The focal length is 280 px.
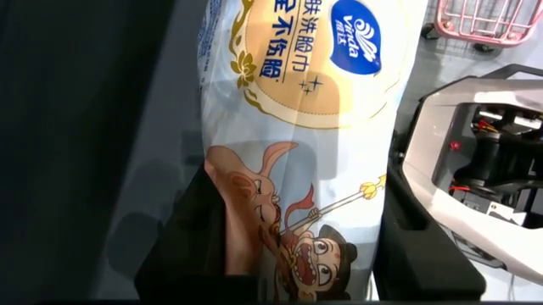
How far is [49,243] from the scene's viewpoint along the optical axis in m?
0.236

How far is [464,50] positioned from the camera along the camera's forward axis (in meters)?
0.998

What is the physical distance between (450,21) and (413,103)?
30.4cm

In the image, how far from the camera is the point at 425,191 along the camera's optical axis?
802 millimetres

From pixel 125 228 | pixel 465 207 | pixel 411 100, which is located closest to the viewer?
pixel 125 228

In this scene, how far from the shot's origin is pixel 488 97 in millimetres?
763

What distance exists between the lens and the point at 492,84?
76.3cm

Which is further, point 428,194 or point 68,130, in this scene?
point 428,194

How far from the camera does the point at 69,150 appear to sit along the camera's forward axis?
9.38 inches

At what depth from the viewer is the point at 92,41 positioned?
0.240 m

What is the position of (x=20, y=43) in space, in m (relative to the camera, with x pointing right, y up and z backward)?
(-0.215, 0.099, -0.244)

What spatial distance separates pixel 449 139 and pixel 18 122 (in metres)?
0.913

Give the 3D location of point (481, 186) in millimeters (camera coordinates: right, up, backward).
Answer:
(587, -80, -763)

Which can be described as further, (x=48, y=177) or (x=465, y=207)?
(x=465, y=207)

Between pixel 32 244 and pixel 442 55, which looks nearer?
pixel 32 244

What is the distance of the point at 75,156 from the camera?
0.779 feet

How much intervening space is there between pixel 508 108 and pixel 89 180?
3.262 feet

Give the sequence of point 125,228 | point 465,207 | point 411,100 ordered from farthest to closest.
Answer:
point 411,100 → point 465,207 → point 125,228

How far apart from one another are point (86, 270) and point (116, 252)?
3.0 cm

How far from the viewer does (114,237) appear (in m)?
0.229

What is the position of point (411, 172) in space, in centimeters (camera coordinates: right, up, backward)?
(41.9, -4.4, -81.6)

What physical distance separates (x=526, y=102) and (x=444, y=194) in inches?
12.55

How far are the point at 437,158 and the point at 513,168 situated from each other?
19.8cm
